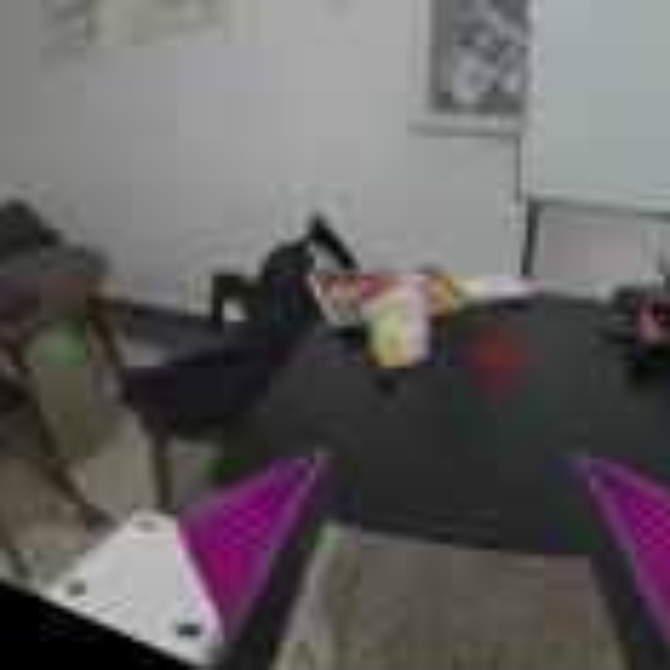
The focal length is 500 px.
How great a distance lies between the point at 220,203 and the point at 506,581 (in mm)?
1724

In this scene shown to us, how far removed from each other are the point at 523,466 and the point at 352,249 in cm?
140.7

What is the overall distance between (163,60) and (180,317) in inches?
47.19

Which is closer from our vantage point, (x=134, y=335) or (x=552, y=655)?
(x=552, y=655)

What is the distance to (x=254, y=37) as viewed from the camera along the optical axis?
1.58 meters

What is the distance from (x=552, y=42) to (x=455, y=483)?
101.0cm

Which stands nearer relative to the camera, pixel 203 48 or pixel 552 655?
pixel 552 655

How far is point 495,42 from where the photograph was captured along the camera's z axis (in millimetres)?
1303

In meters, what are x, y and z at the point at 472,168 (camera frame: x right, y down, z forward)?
(0.447, -0.555, 1.564)

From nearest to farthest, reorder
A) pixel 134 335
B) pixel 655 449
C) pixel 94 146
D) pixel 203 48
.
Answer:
pixel 655 449 < pixel 203 48 < pixel 94 146 < pixel 134 335

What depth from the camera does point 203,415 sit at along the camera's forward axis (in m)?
1.06

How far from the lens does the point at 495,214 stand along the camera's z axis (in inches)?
63.59

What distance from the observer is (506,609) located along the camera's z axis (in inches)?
44.74

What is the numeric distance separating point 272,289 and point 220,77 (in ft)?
3.43

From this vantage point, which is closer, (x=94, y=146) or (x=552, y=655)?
(x=552, y=655)

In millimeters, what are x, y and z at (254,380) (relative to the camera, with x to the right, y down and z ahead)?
(-172, 97, 1047)

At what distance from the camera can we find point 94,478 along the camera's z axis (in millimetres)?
1648

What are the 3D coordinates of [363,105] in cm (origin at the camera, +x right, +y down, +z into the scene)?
(7.2, -77.4, 158.5)

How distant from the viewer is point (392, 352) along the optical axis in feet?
2.38

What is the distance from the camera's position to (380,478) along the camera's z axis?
0.59 meters

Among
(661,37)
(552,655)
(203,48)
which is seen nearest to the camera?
(661,37)

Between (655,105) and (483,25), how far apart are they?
644 mm

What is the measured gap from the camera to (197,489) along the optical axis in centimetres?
159.3
